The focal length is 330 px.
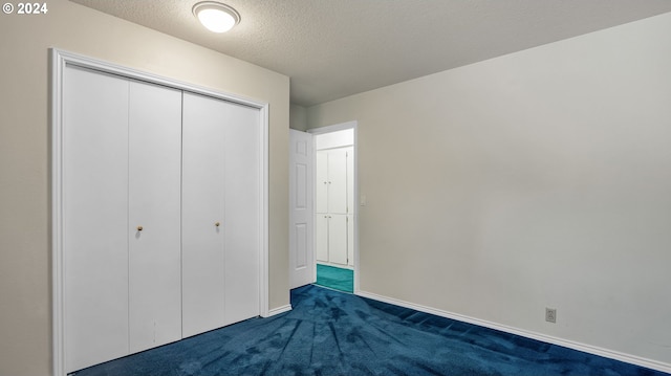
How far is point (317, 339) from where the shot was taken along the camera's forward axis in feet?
8.83

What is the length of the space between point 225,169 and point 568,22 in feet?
9.74

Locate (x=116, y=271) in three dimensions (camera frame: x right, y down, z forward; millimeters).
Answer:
(-1588, 609, 2363)

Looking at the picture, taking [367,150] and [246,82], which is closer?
[246,82]

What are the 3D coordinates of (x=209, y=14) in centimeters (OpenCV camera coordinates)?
(-84, -115, 216)

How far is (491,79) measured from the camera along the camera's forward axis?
9.88 feet

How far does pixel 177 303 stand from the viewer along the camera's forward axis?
8.77 feet

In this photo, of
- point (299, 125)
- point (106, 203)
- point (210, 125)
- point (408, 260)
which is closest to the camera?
point (106, 203)

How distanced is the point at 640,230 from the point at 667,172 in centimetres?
44

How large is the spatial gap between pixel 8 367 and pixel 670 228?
4338mm

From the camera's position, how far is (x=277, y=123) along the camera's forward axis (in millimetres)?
3379

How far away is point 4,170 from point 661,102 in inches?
169

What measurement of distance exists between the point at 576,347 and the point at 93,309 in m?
3.59

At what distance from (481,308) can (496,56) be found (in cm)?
232

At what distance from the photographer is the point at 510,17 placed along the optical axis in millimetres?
2299

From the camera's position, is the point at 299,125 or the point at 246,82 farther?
the point at 299,125

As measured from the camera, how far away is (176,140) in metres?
2.69

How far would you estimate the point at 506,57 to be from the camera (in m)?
2.92

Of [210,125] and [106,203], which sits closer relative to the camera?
[106,203]

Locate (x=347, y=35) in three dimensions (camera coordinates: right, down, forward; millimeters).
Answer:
(95, -1202, 2555)

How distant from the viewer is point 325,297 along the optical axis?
3.84 meters

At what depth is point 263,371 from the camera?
221 centimetres

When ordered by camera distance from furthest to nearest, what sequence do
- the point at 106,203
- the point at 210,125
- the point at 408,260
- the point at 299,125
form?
the point at 299,125 > the point at 408,260 > the point at 210,125 > the point at 106,203
